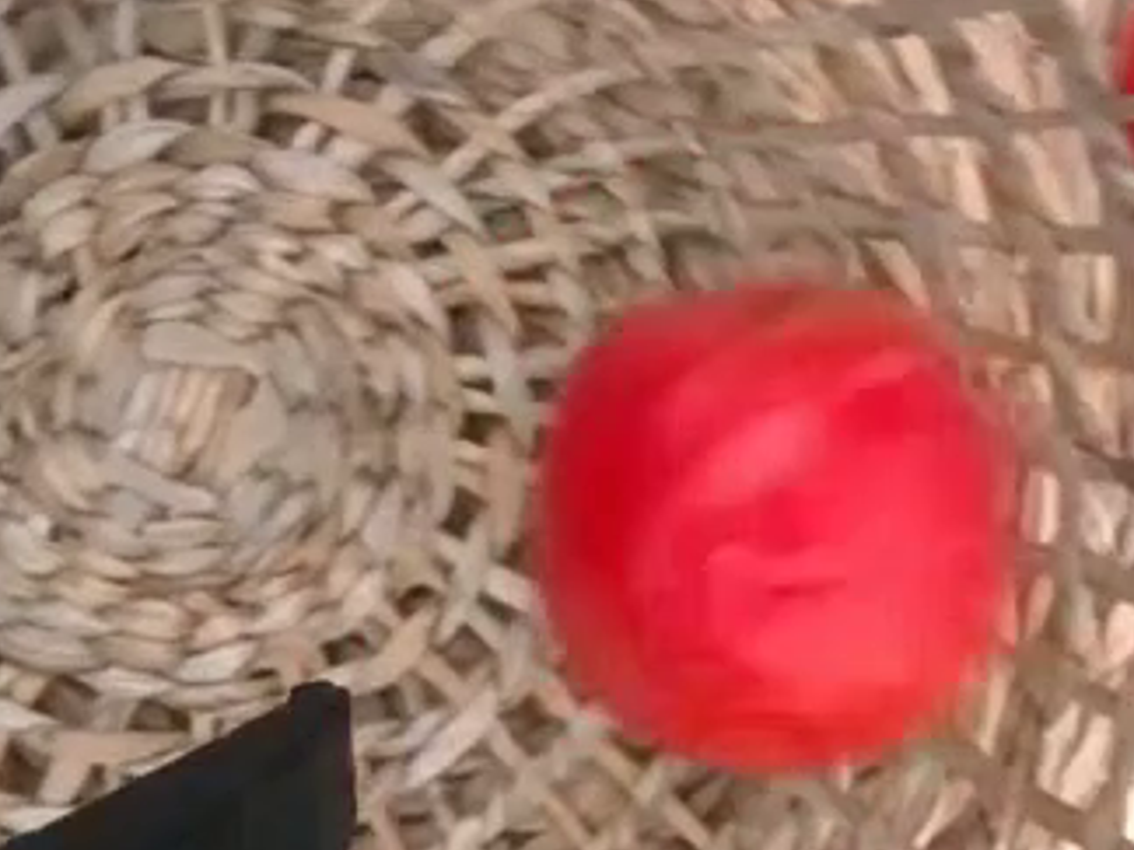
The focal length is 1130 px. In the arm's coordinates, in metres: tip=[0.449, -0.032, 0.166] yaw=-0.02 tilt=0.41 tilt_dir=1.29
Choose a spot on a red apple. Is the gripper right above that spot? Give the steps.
Red apple: at (778, 526)
Where the gripper would land: (678, 664)
Gap right in the image ≈ 0.015 m
Gap up in the image ≈ 0.023 m
Image right, in the arm's axes = (cos(yaw), sin(yaw)) = (cos(-0.02), sin(-0.02)) = (1.000, -0.020)
Image up, in the arm's axes = (-sin(yaw), cos(yaw)) = (0.020, 1.000)
Move = gap right * image right + gap up * image up = 0.015 * (1.000, -0.020) + 0.023 * (0.020, 1.000) = (0.015, 0.023) m
Target = tip + move = (0.449, -0.032) + (0.015, 0.023) = (0.464, -0.009) m
Distance to move = sqrt(0.015^2 + 0.023^2) = 0.027 m
Lined up (within 0.02 m)? 0.027 >= 0.02, so no
